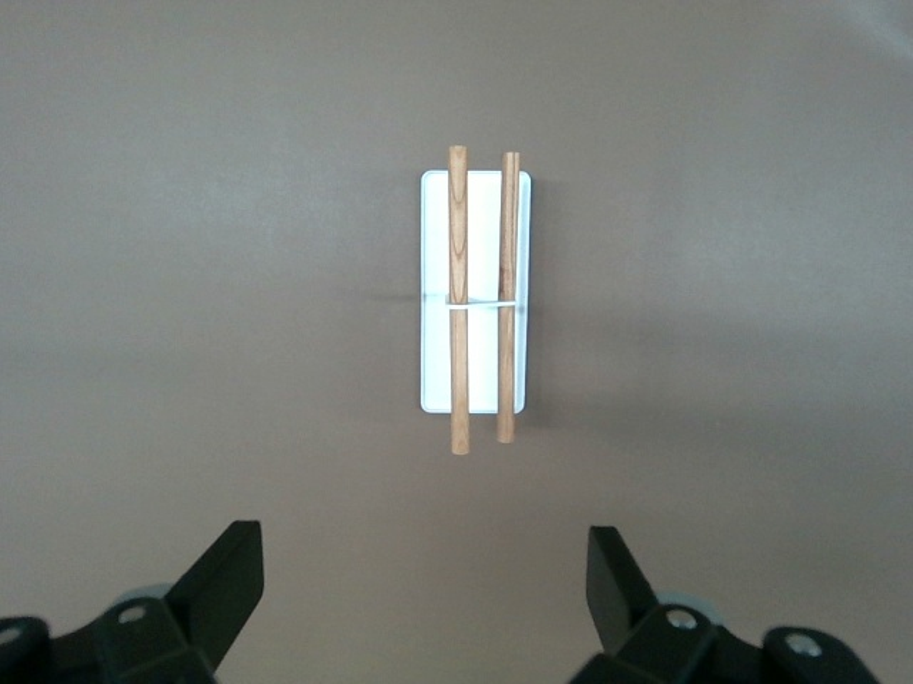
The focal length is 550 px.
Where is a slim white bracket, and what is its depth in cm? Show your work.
Position in the image: (480, 335)
Edges: (470, 413), (476, 172)
Apparent size = sqrt((476 - 470)^2 + (413 - 172)^2) = 241 px
Actual size ≈ 23.6 cm
Depth = focal length * actual size / apparent size = 550 * 23.6 / 241 = 53.9 cm
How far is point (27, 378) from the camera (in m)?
0.57
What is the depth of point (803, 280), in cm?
55.4
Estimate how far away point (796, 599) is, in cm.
60.5
